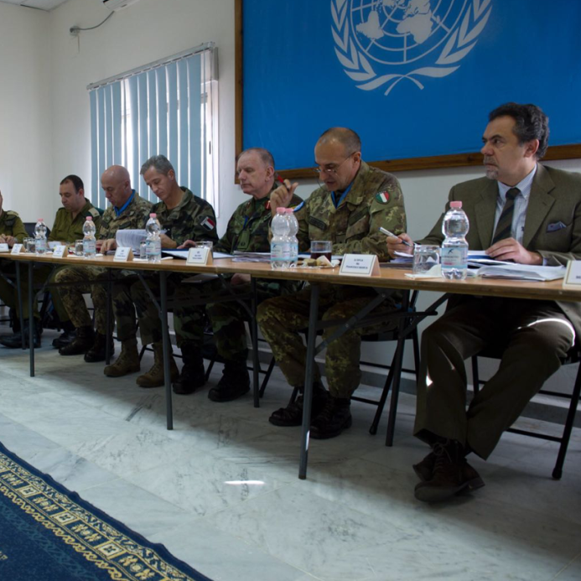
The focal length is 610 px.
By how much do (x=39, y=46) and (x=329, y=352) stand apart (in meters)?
4.88

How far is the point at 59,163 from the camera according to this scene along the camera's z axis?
571 cm

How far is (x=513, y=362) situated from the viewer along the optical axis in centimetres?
162

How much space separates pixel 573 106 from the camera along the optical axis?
2.40 meters

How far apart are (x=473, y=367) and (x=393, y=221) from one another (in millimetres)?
643

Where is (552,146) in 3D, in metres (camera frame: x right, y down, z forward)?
(1.07, -0.59, 2.47)

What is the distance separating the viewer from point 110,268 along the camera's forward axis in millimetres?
3419

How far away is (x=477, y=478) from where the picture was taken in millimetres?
1723

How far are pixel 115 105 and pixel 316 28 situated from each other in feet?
7.25

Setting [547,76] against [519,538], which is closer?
[519,538]

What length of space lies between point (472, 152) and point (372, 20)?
0.89m

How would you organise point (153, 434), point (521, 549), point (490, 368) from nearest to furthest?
point (521, 549) < point (153, 434) < point (490, 368)

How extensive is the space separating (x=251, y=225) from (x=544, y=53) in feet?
4.81

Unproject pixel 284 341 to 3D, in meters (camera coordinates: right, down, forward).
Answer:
(-0.02, 0.20, 2.35)

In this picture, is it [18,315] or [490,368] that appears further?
[18,315]

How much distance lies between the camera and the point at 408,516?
161cm

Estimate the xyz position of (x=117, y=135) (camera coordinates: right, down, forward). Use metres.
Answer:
(-1.39, -1.25, 4.90)

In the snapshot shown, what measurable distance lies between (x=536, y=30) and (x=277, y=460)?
1.98 metres

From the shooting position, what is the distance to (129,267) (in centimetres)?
247

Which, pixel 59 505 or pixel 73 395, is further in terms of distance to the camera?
pixel 73 395

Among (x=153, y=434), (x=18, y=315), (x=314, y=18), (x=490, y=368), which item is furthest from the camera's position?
(x=18, y=315)

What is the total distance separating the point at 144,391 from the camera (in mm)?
2937

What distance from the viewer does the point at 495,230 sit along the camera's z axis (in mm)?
2013
